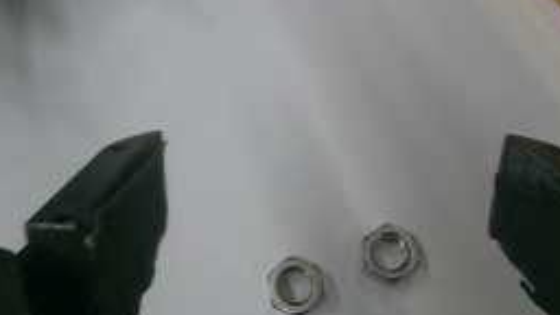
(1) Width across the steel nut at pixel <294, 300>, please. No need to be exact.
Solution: 2cm.
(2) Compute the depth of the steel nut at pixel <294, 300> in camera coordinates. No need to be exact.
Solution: 19cm.
